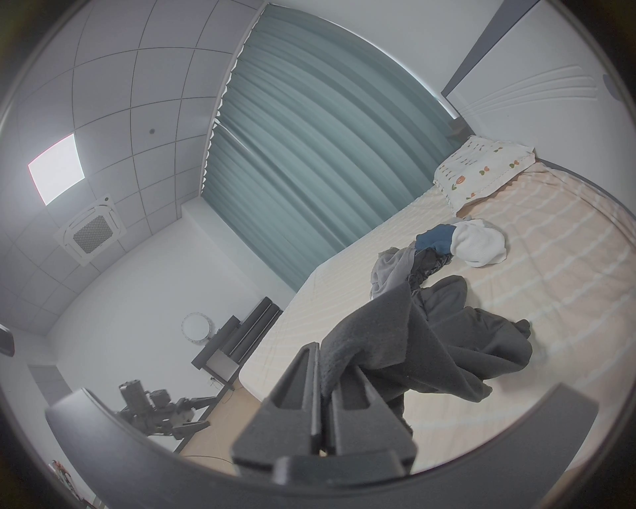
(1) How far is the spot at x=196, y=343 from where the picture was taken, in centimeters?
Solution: 226.0 cm
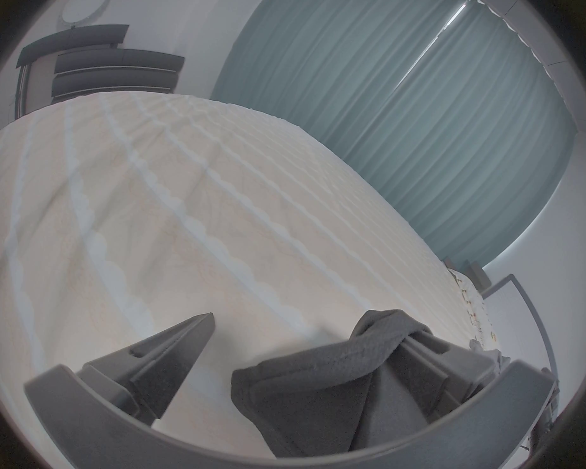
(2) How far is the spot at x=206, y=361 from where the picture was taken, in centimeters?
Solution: 7.5 cm
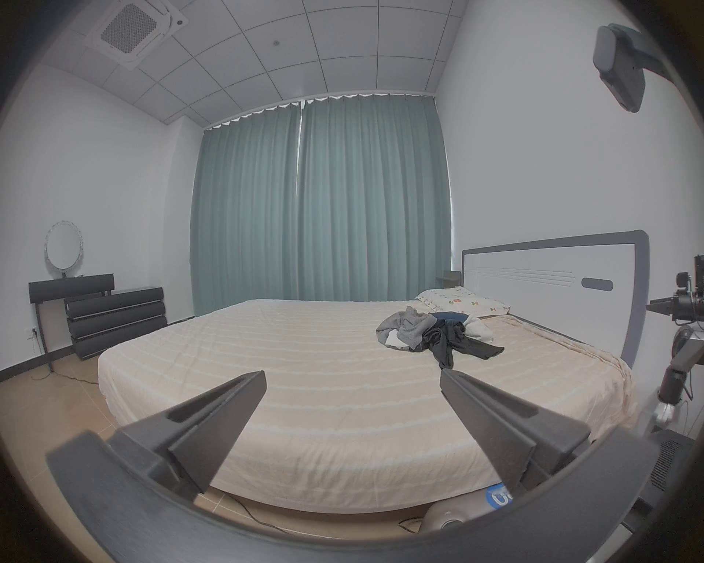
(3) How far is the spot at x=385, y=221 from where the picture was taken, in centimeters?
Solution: 191.8 cm
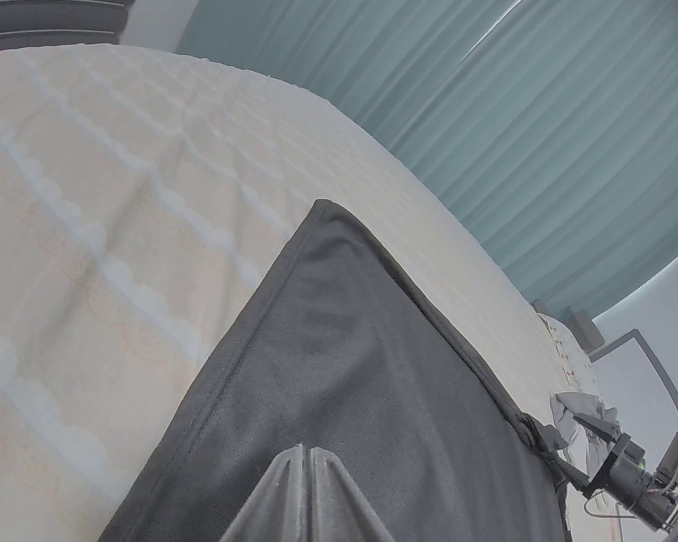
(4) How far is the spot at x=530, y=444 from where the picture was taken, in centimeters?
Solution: 31.0 cm
